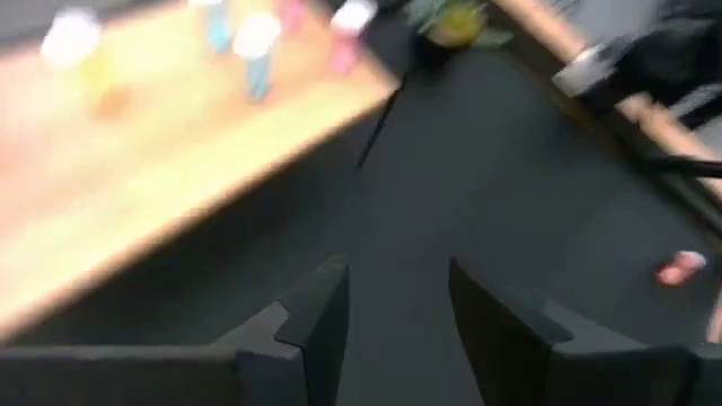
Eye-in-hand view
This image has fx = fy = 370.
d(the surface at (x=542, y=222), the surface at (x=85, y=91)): 558 millimeters.
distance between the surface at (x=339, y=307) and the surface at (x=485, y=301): 33 millimeters.
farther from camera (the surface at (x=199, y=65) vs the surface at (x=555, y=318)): The surface at (x=199, y=65).
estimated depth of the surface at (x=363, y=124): 525 millimeters.
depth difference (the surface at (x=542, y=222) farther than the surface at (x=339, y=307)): 454 millimeters.
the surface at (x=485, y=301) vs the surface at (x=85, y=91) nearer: The surface at (x=485, y=301).
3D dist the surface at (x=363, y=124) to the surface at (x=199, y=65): 250 millimeters.
